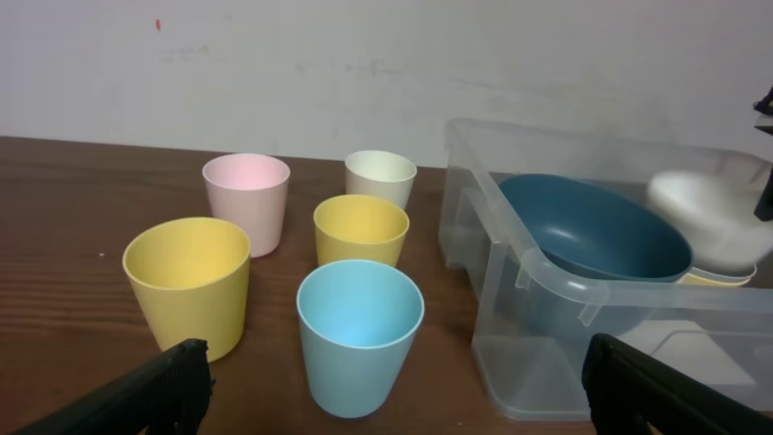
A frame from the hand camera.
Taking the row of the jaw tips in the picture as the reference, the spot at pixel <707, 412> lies below it.
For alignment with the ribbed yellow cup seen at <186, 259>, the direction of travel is left.
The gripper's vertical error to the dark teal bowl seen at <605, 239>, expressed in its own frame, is 0.122 m down.
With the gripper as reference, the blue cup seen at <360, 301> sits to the left.
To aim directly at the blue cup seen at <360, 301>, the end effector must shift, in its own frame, down.
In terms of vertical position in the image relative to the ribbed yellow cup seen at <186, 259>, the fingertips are further down.
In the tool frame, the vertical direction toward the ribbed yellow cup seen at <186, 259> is down.
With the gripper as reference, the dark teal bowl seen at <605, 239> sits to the right.
